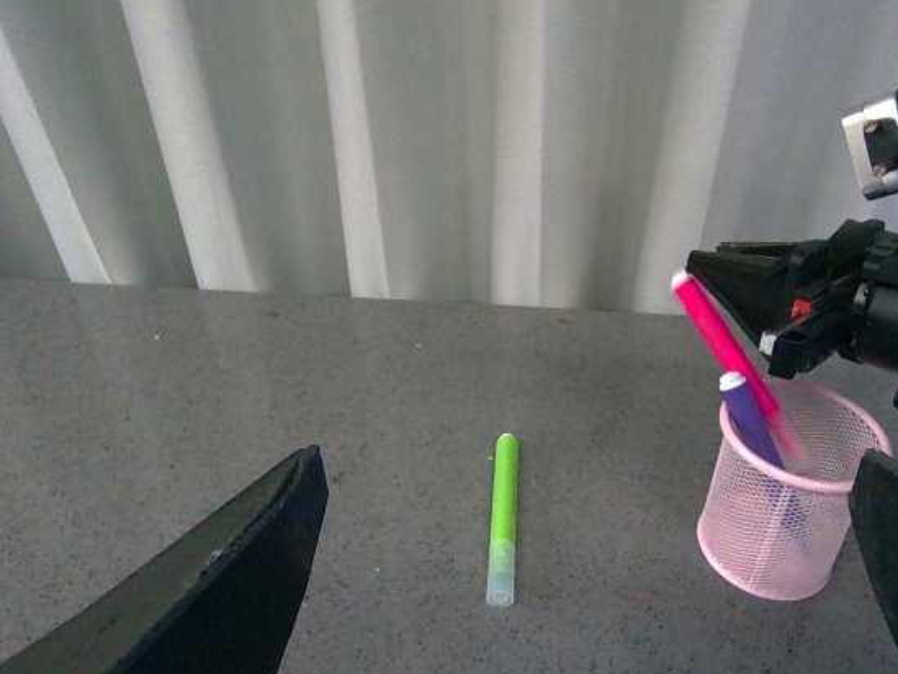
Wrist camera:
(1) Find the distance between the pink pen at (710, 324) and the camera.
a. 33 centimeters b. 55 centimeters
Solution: a.
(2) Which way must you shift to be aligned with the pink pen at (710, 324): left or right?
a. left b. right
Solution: b.
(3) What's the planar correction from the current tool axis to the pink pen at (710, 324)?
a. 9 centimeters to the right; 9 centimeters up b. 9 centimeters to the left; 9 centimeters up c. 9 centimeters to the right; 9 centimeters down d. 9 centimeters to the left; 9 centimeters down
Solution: c.
